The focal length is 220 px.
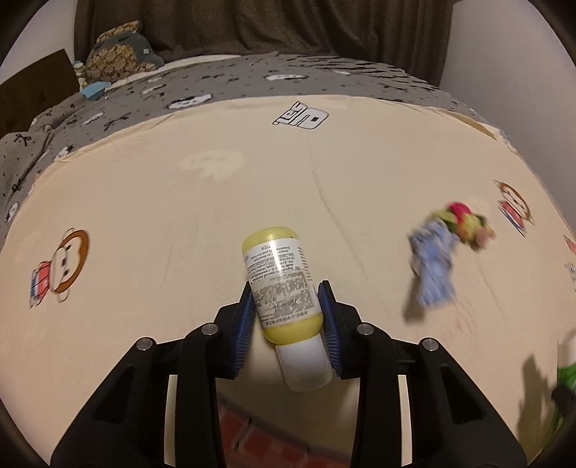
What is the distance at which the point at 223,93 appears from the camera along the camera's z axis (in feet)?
1.178

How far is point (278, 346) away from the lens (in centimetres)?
9.7

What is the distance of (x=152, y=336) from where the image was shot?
11.0cm

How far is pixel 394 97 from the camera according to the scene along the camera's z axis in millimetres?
379

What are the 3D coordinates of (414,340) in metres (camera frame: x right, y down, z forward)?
(0.079, 0.068, 0.110)

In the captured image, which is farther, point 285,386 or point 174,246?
point 174,246

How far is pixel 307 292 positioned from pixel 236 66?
72.5 centimetres

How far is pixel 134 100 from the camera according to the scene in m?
0.426

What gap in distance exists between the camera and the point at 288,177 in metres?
0.199

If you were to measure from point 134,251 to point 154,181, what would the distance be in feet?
0.287

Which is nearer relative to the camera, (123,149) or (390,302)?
(390,302)

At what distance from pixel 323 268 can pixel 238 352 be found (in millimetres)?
85

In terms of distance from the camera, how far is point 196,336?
0.235 ft

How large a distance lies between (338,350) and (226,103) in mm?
369

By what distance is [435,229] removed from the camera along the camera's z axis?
0.440 feet

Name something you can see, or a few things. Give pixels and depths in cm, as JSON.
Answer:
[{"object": "yellow bottle", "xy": [279, 281], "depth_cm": 9.8}, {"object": "cream bedsheet", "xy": [179, 215], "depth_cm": 17.2}]

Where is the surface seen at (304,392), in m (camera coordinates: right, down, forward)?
(0.009, 0.085, 0.095)

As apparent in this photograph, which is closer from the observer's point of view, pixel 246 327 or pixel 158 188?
pixel 246 327
